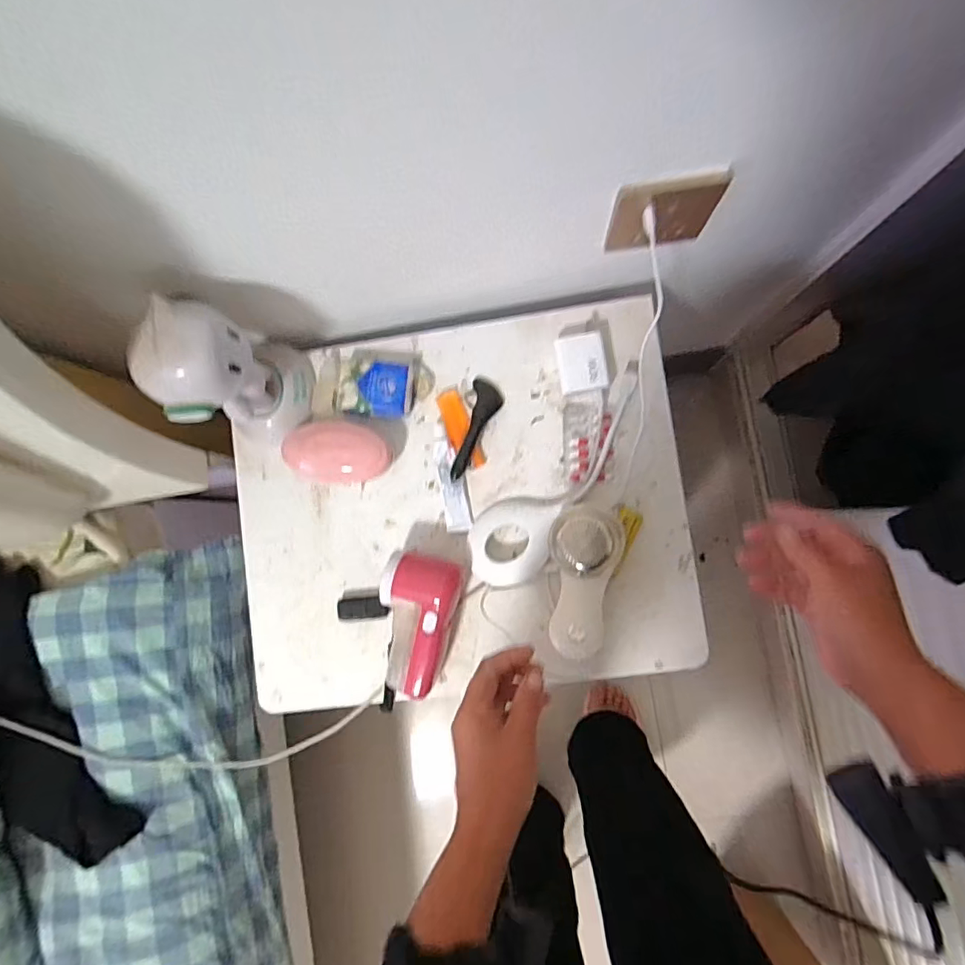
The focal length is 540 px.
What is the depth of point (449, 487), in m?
0.553
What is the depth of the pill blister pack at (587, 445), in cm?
54.8
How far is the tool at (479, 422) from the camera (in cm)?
55.5
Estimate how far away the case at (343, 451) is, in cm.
55.9
